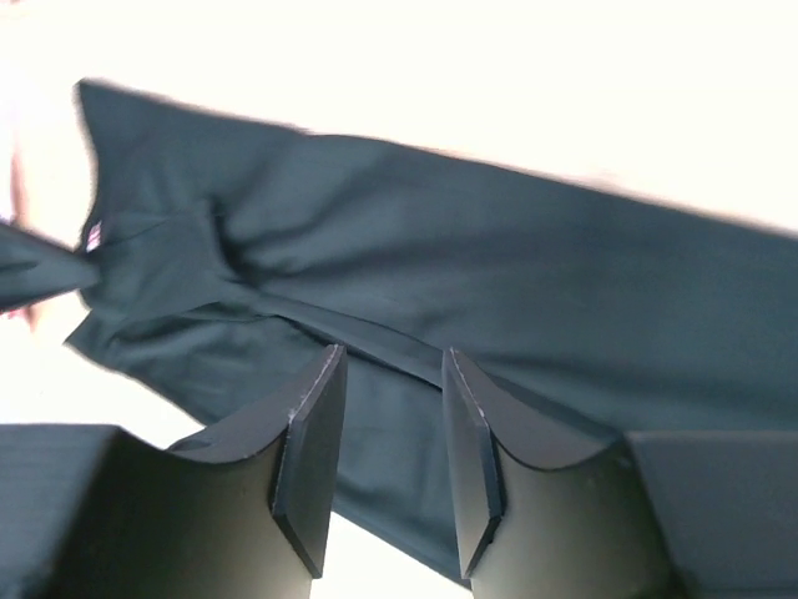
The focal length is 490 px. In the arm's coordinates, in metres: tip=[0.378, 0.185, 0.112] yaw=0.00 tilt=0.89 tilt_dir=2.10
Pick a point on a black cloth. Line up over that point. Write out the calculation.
Black cloth: at (262, 243)
Where the gripper would land: (501, 313)
Gap right in the picture ≈ -0.152 m
Gap up in the picture ≈ 0.029 m
Picture right, in the arm's axes = (cos(yaw), sin(yaw)) = (cos(0.00), sin(0.00)) = (1.000, 0.000)
Picture up, in the arm's axes = (-sin(yaw), cos(yaw)) = (0.000, 1.000)
Move = gap right · picture right + gap up · picture up = -0.152 · (1.000, 0.000) + 0.029 · (0.000, 1.000) = (-0.152, 0.029) m
Goal = tip + move = (0.378, 0.185) + (-0.152, 0.029) = (0.226, 0.214) m
Length of the move = √((-0.152)² + 0.029²) = 0.155 m
Already lined up (within 0.02 m)? 0.155 ≥ 0.02, so no
